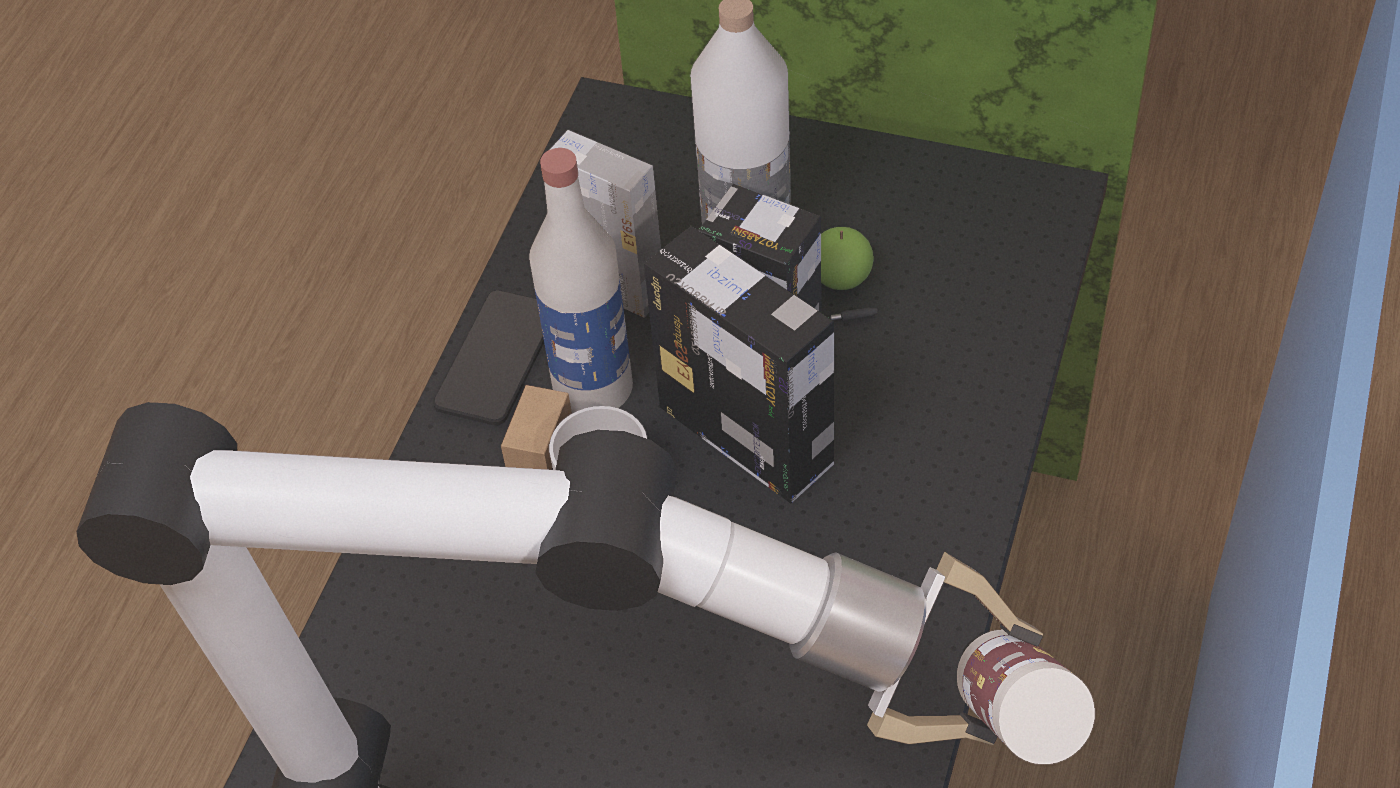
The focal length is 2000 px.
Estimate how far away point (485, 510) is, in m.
1.192
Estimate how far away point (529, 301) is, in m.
1.950
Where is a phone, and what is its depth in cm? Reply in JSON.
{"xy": [493, 360], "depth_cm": 190.6}
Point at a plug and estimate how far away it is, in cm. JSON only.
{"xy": [855, 314], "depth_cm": 191.8}
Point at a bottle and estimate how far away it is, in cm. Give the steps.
Pixel: (579, 294)
Opposite edges: (534, 284), (618, 273)
Size in pixels = √((618 - 534)² + (284 - 273)²) = 85 px
True size ≈ 7.4 cm
Depth = focal length · true size / size in pixels = 2000 · 7.4 / 85 = 174.1 cm
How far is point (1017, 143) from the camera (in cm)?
222.5
